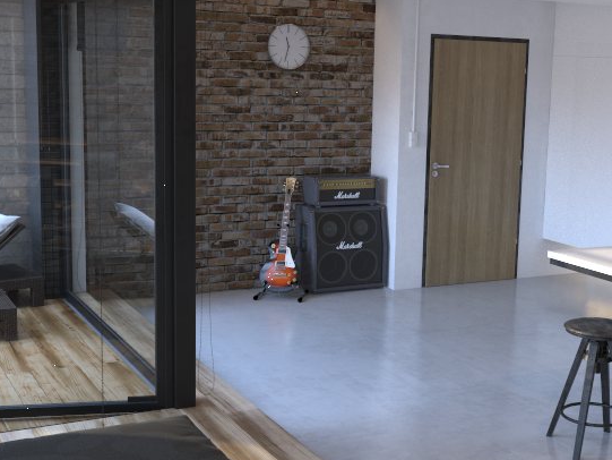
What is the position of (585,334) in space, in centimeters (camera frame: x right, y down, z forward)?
(134, 51, 472)

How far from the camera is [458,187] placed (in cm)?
850

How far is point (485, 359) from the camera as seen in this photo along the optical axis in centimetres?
643

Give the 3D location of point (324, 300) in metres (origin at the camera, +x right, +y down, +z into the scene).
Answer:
(0.15, 0.56, 7.99)

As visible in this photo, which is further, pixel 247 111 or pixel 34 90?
pixel 247 111

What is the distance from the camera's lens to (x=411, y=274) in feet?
27.7

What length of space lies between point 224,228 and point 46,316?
3.46 m

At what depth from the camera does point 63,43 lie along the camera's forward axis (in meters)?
4.60

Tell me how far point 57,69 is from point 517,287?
200 inches

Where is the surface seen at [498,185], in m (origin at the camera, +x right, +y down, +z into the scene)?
(1.68, -0.39, 8.67)

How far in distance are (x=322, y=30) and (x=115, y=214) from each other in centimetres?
397

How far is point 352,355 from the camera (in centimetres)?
651

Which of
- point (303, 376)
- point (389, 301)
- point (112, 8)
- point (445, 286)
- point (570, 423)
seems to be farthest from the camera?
point (445, 286)

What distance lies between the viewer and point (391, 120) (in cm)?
829

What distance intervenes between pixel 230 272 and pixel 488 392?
3061 millimetres

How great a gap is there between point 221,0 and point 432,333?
10.0ft

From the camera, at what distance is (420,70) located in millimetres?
8180

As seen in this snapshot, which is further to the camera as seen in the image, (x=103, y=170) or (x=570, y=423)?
(x=570, y=423)

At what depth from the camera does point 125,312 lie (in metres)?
4.84

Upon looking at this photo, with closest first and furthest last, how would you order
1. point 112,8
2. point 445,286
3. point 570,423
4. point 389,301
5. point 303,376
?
point 112,8
point 570,423
point 303,376
point 389,301
point 445,286

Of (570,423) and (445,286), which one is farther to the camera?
(445,286)

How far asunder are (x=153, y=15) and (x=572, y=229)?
5.07 metres

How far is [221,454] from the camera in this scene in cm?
343
